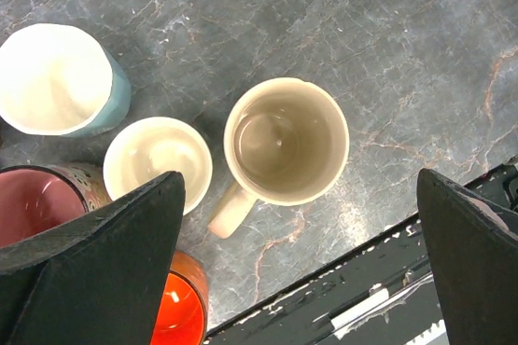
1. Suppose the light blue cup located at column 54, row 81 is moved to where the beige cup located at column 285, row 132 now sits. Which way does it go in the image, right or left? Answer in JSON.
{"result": "right"}
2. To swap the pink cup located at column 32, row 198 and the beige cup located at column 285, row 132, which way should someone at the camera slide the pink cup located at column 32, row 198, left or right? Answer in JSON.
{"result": "right"}
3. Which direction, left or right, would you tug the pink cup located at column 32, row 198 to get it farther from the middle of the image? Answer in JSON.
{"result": "left"}
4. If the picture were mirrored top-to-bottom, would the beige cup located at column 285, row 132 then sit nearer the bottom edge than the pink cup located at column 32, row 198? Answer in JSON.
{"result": "yes"}
